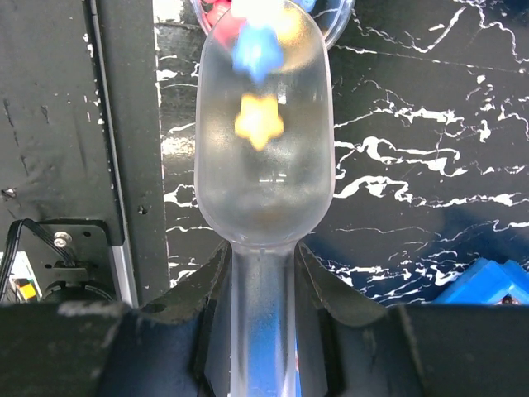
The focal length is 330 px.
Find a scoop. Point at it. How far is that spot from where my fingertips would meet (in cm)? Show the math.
Where the fingertips would meet: pixel (263, 244), depth ~ 14.9 cm
Scoop: pixel (263, 198), depth ~ 12.9 cm
Forward = object depth - fingertip depth = 12.9 - 14.9 = -2.0 cm
Right of the fingertips ~ 0.0 cm
Down from the fingertips ~ -2.1 cm
Straight-line distance = sqrt(forward**2 + right**2 + down**2) = sqrt((-2.0)**2 + 0.0**2 + (-2.1)**2) = 2.9 cm
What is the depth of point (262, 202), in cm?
12.9
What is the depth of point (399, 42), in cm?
23.9
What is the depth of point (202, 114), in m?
0.132
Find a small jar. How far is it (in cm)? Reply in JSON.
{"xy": [331, 14], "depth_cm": 21.7}
